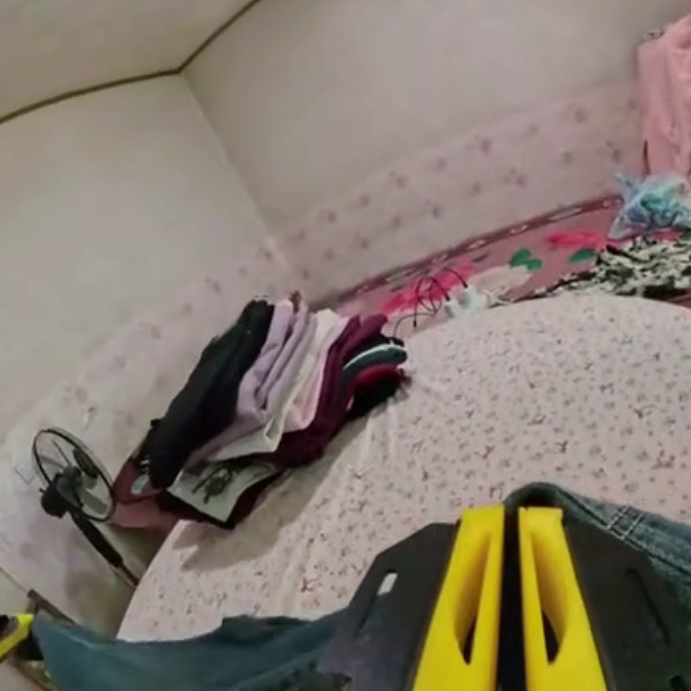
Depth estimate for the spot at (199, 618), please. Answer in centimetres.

I'd say 81.0 centimetres.

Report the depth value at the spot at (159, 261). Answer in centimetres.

It's about 314.8 centimetres away.

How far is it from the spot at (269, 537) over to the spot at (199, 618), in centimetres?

Straight line: 22.8 centimetres.

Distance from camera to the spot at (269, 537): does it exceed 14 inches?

Yes

